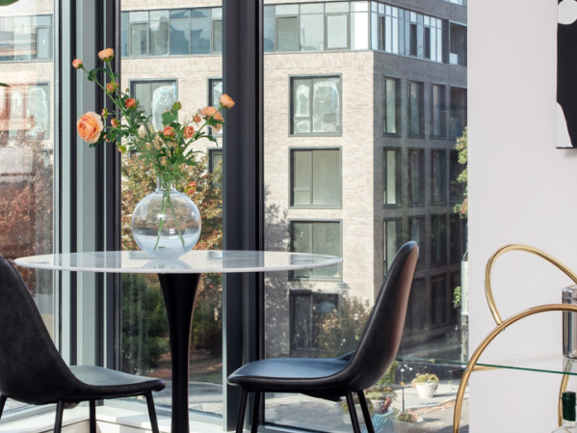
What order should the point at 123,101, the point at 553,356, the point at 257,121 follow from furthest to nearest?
1. the point at 257,121
2. the point at 123,101
3. the point at 553,356

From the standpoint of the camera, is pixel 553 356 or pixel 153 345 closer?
pixel 553 356

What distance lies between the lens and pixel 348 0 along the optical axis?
406cm

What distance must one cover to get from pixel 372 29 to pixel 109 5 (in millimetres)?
1288

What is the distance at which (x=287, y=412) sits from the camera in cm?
428

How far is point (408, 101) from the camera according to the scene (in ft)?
13.0

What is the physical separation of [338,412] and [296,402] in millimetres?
178

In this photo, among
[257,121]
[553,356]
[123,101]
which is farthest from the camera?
[257,121]

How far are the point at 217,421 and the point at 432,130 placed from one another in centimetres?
147

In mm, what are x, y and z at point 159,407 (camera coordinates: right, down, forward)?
(-546, 800, 4697)

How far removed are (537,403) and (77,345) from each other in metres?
2.23

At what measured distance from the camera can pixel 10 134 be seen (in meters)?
4.37

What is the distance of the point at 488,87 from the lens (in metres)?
3.23

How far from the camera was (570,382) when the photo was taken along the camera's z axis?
3.08 m

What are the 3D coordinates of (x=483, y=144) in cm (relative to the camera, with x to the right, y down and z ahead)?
(56, -21, 325)

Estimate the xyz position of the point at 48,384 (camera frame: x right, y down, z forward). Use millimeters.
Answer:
(-682, 475, 3144)

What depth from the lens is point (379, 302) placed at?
329 centimetres

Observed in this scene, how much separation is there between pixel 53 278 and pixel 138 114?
4.26 feet

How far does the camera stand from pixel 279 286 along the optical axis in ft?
14.2

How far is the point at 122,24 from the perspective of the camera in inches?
184

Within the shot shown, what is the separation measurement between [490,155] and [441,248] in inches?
29.6

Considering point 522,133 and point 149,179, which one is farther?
point 149,179

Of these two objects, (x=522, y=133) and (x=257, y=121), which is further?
(x=257, y=121)
